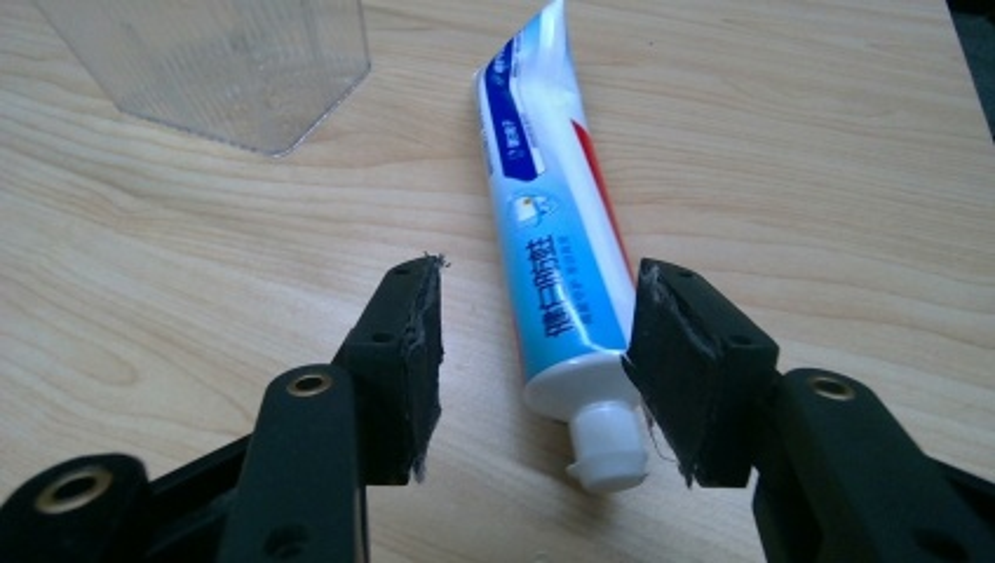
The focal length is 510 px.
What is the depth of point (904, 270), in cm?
18.3
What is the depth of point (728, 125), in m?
0.232
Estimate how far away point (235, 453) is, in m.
0.066
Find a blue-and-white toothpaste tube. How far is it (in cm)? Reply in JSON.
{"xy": [571, 287], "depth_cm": 13.5}
